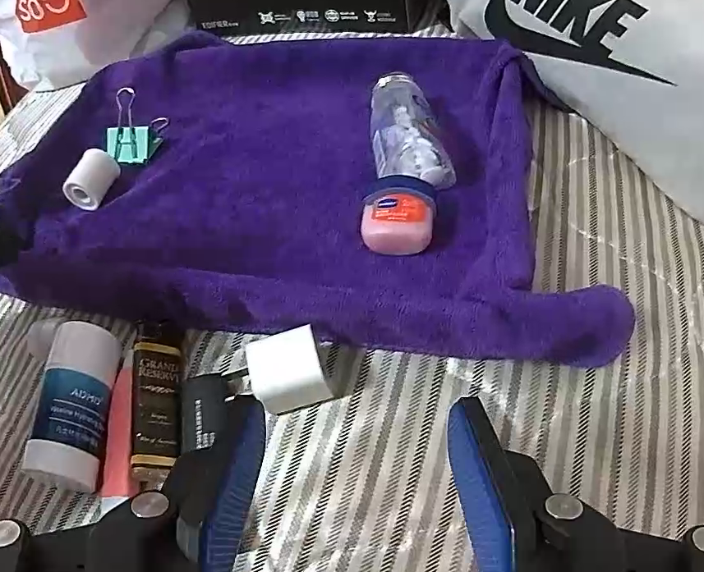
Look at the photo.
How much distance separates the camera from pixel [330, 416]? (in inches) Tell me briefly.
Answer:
Estimated at 8.1 inches.
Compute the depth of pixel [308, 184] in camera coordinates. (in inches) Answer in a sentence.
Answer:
The depth is 11.1 inches.
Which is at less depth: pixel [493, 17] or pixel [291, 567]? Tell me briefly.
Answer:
Pixel [291, 567], it seems.
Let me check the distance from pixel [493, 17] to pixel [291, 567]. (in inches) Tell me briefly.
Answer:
Approximately 13.0 inches.
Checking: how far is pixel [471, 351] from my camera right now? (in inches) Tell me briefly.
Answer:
7.6 inches from the camera.
